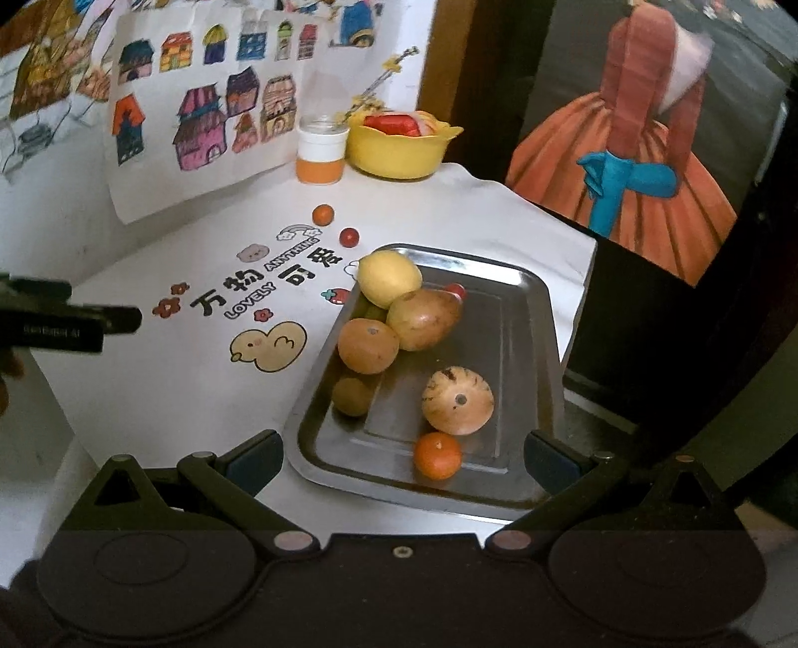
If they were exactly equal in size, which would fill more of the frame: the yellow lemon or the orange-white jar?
the yellow lemon
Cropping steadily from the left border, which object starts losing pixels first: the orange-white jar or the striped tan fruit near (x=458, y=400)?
the orange-white jar
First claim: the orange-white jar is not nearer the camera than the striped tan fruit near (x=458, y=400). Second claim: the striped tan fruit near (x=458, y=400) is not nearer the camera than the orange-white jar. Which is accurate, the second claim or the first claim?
the first claim
